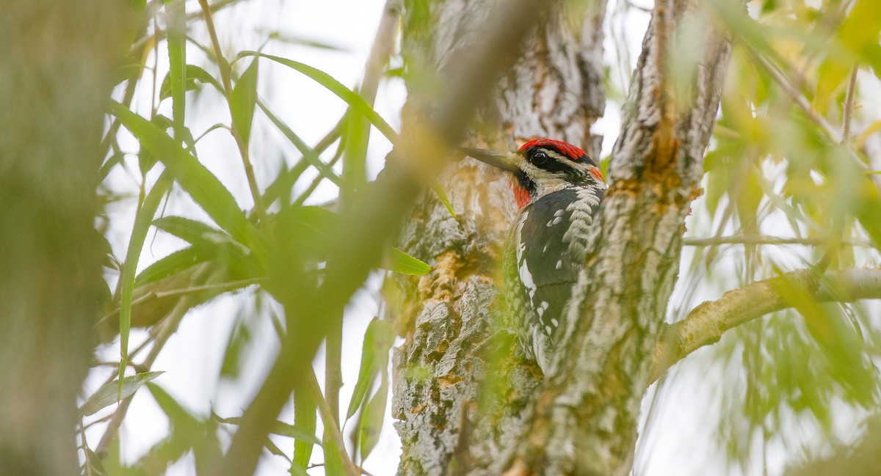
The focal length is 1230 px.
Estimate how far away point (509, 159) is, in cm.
58.5
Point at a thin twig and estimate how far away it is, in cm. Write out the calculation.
Location: (765, 240)
Edge pixels: (682, 240), (874, 246)
Span in the image = sqrt((874 - 682)^2 + (246 - 240)^2) = 192 px
Real span: about 6.7 cm
Depth = focal length * real span / span in the image = 1230 * 6.7 / 192 = 42.9 cm
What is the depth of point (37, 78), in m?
0.350
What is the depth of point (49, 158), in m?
0.345
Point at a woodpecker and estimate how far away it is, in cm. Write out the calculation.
Location: (545, 236)
Edge pixels: (542, 370), (550, 139)
Span in the image = sqrt((550 - 542)^2 + (370 - 139)^2) = 231 px
Real span: about 10.5 cm
Depth = focal length * real span / span in the image = 1230 * 10.5 / 231 = 55.9 cm
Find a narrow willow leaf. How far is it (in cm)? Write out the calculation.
Location: (133, 265)
Edge pixels: (117, 397), (151, 125)
Span in the image = sqrt((151 - 117)^2 + (397 - 125)^2) = 274 px
Real span: about 9.3 cm
Depth = focal length * real span / span in the image = 1230 * 9.3 / 274 = 41.7 cm
